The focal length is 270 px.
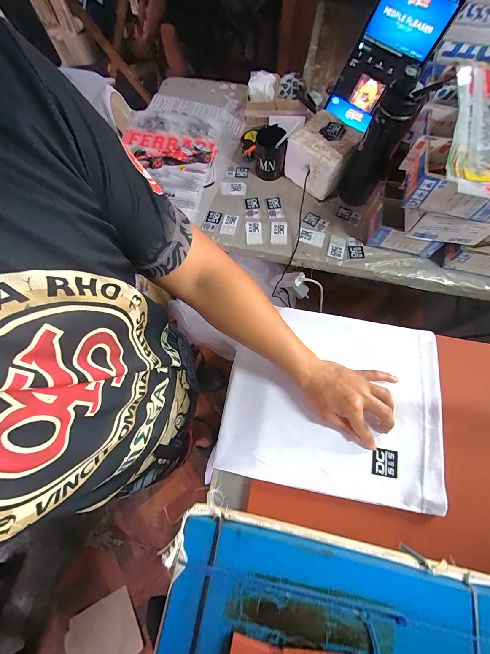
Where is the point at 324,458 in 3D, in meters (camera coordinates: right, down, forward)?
(0.122, 0.201, 0.407)

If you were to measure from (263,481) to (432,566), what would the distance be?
0.21 meters

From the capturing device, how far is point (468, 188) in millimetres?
445

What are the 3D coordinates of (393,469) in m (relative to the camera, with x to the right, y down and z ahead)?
(0.225, 0.216, 0.403)

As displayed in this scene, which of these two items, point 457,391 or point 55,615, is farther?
point 55,615

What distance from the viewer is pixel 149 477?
1.568 ft

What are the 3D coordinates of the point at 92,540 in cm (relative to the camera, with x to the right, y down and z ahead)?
(-62.8, 88.0, 109.4)

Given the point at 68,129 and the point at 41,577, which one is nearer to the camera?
the point at 68,129

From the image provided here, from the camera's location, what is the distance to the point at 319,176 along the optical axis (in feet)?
2.20

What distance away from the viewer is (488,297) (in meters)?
0.65

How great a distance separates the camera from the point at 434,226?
54.9 cm

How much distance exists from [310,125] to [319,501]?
0.80 m

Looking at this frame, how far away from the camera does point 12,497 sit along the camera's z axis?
178 millimetres

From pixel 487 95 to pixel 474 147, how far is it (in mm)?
111

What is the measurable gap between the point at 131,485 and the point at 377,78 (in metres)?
1.00

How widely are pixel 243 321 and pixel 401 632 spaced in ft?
1.14

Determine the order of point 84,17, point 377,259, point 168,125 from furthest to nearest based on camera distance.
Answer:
point 84,17 → point 168,125 → point 377,259

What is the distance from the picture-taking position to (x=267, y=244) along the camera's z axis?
683mm

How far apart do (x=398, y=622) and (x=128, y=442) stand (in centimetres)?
32.4

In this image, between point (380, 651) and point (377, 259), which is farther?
point (377, 259)

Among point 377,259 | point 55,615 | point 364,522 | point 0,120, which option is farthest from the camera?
point 55,615

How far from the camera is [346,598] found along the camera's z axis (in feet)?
0.85

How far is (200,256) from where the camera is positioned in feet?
1.02
